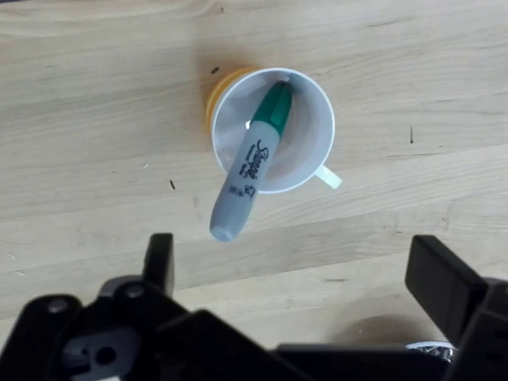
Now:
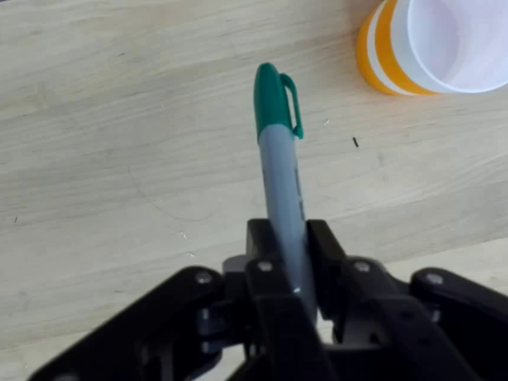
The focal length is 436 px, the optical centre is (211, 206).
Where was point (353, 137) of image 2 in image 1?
[170, 180]
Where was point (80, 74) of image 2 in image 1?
out of view
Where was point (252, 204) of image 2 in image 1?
[76, 232]
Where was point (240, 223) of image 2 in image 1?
[66, 249]
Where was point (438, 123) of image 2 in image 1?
hidden
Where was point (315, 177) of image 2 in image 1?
[135, 212]
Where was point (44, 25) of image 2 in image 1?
out of view
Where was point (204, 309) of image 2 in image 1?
on the gripper
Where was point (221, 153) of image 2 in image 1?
[46, 187]
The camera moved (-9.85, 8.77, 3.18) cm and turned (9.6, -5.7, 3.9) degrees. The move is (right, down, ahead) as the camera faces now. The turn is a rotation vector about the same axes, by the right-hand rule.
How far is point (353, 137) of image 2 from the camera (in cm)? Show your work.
Same point in image 1: (170, 180)
Lens distortion: small
With the camera's turn undone = (170, 180) rotated by (-9.6, 5.7, -3.9) degrees = (214, 255)
Disparity in x = 214 − 353 = -139 px
Pixels from centre = 214 − 211 = 3 px
Depth = (focal length × move right − pixels from centre × move ahead) / disparity = (436 × (-9.85) − 3 × 3.18) / (-139) = (-4294.6 − 9.54) / (-139) = -4304.14 / (-139) = 31.0 cm
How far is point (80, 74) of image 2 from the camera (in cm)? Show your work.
Same point in image 1: out of view, so can't triangulate
Depth ≈ 29.8 cm
